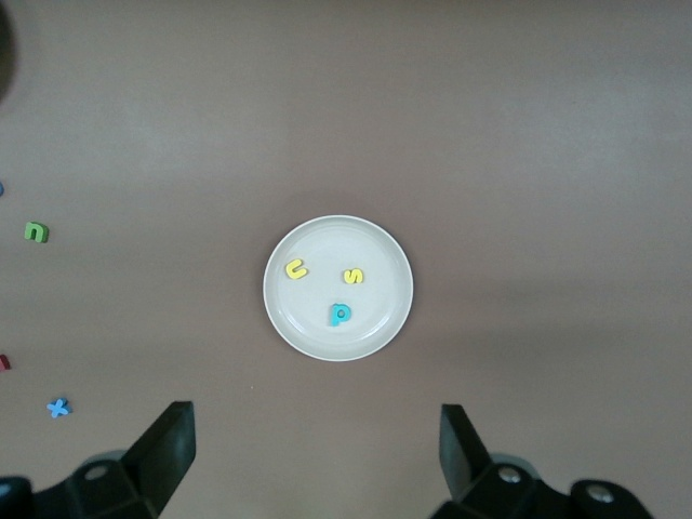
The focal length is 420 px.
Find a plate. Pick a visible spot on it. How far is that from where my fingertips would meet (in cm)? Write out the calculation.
Where the fingertips would meet: pixel (321, 413), depth: about 16.4 cm
Plate: pixel (337, 275), depth: about 56.8 cm
Forward = object depth - fingertip depth = 56.8 - 16.4 = 40.4 cm
Right of the fingertips: about -0.4 cm
Down from the fingertips: about -4.1 cm
Distance = sqrt(forward^2 + right^2 + down^2) = sqrt(40.4^2 + (-0.4)^2 + (-4.1)^2) = 40.6 cm
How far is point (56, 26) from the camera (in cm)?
52.4
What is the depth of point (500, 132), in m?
0.55
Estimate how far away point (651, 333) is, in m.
0.59
